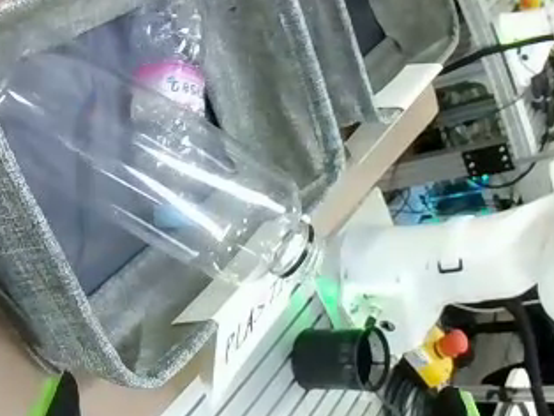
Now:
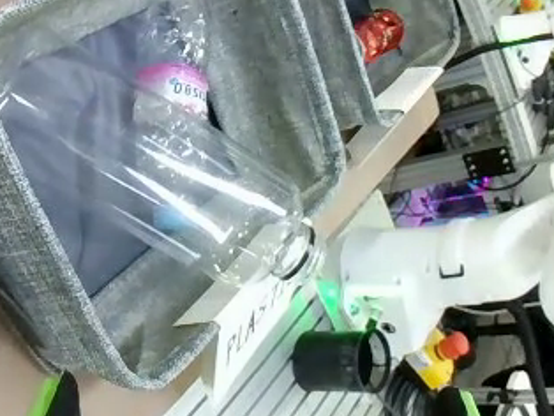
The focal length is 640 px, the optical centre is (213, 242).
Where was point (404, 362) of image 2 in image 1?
[404, 360]
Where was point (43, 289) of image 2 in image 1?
[40, 288]
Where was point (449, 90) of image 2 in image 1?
[448, 88]
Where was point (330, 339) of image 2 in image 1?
[330, 337]
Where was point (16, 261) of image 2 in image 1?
[13, 259]
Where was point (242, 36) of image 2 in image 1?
[241, 33]
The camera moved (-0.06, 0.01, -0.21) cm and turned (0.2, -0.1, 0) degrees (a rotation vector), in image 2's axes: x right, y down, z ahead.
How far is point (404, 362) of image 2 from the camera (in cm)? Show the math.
Match in image 1: (404, 360)
Lens distortion: too large to triangulate
Depth ≈ 97.6 cm
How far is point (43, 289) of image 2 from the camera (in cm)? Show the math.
Match in image 1: (40, 288)
Lens distortion: small
With the camera's turn undone = (40, 288) rotated by (-0.2, 0.1, 0) degrees = (41, 290)
Disparity in x = 41 − 43 = -2 px, too small to triangulate
Depth ≈ 34.0 cm
